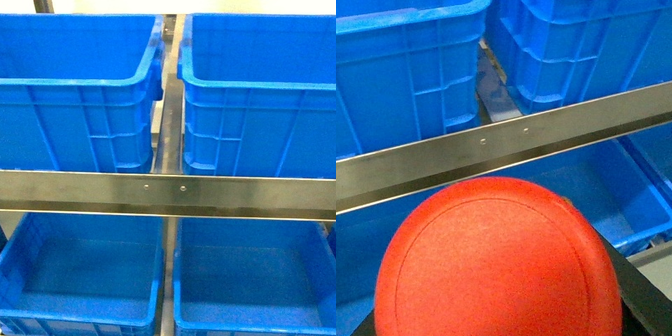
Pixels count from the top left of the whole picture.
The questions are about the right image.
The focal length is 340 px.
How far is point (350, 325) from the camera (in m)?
0.719
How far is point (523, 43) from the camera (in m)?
0.374
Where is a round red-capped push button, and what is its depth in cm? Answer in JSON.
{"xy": [496, 266], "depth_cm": 6.3}
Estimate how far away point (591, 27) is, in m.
0.340
